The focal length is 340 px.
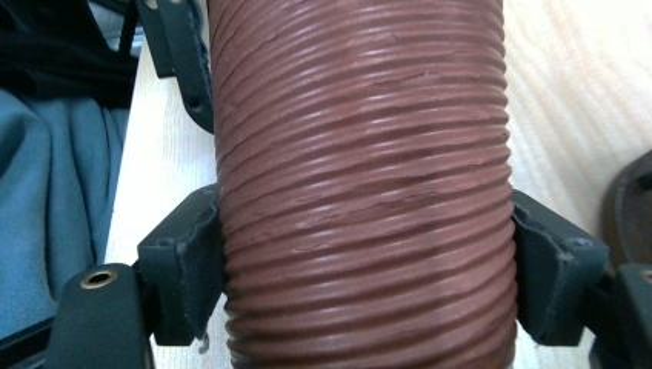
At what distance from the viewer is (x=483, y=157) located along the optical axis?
0.063m

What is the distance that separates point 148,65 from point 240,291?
0.219 meters

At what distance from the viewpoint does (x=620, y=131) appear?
0.566 ft

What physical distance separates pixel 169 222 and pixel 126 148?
0.516 feet

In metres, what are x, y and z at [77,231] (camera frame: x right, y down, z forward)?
(-0.133, 0.025, 0.178)

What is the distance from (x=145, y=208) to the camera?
0.183 metres

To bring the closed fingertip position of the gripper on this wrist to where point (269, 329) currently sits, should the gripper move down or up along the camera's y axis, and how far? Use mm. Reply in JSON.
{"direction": "down", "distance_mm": 20}

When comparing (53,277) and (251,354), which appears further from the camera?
(53,277)

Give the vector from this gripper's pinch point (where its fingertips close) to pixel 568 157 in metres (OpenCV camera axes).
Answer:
(0.115, -0.020, 0.057)

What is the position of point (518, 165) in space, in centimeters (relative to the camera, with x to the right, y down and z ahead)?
(10.0, -1.0, 17.1)

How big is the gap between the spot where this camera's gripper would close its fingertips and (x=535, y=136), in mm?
126

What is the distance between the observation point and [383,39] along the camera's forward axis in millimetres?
58

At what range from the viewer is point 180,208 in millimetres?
81

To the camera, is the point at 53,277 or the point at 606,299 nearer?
the point at 606,299

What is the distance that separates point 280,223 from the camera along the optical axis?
0.202 feet

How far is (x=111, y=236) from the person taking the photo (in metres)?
0.179

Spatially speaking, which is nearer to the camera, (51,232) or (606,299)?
(606,299)

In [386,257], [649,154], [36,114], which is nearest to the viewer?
[386,257]

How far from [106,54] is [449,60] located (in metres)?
0.283

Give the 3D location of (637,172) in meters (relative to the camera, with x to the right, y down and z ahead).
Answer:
(0.142, -0.005, 0.151)

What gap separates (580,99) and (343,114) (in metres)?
0.189

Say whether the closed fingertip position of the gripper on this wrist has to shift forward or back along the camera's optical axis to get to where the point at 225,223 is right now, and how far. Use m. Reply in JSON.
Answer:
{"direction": "back", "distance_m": 0.037}

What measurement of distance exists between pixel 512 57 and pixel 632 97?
64mm

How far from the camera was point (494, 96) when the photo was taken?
6.8 centimetres

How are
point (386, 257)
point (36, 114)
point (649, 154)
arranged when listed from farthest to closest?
point (36, 114) → point (649, 154) → point (386, 257)

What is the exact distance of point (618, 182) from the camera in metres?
0.154
